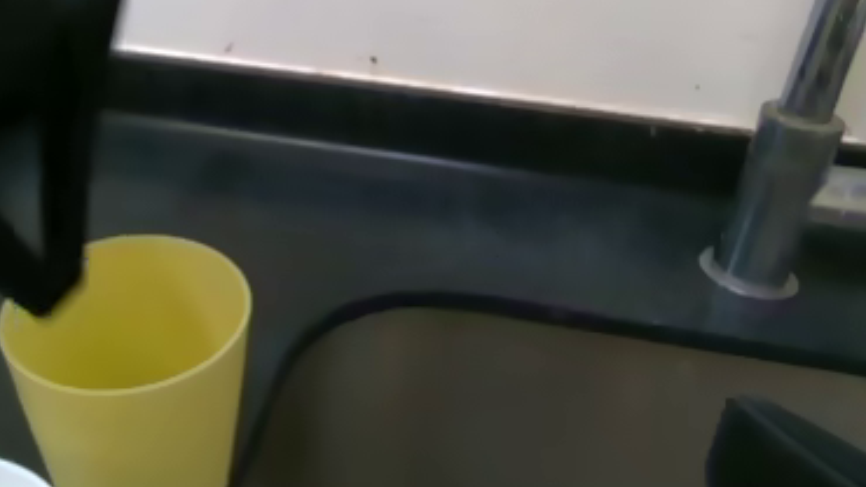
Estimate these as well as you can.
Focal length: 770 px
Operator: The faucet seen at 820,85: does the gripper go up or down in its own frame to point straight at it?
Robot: Down.
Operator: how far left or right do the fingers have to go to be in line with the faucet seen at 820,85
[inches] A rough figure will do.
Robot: Right: 8 inches.
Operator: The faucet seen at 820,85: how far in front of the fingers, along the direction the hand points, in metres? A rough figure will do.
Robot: 0.25 metres.
